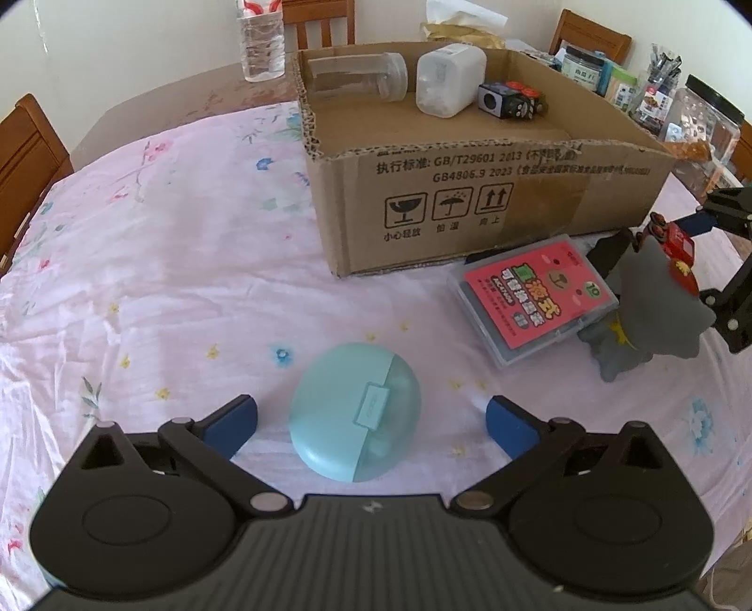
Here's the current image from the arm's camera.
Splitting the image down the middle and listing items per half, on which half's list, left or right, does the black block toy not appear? left
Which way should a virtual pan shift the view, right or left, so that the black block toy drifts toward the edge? left
